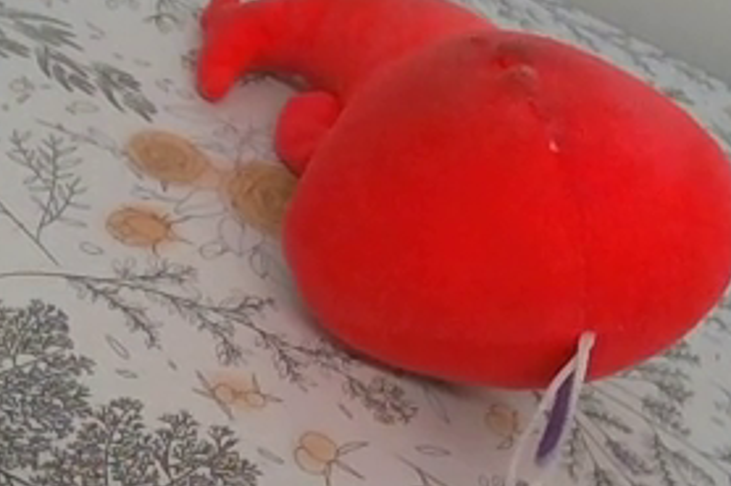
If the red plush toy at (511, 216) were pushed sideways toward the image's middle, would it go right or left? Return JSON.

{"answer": "left"}

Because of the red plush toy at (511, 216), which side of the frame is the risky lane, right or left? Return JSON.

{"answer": "right"}

